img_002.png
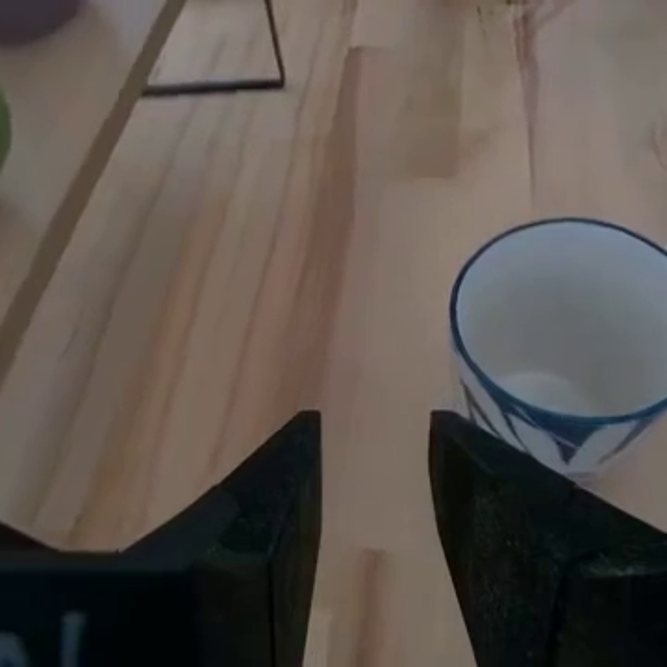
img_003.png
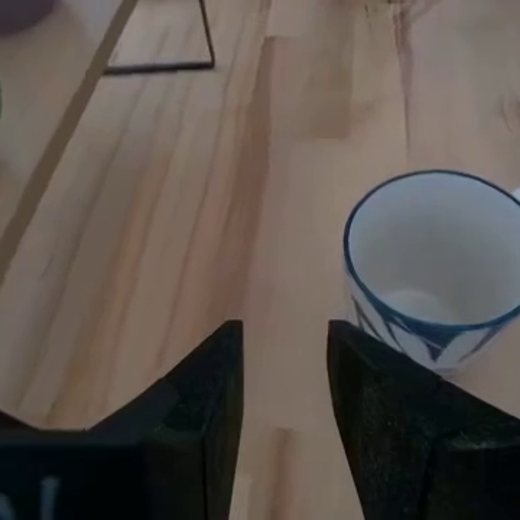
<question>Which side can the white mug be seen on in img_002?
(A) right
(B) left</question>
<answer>(A) right</answer>
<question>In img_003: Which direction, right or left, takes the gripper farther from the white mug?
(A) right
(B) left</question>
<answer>(B) left</answer>
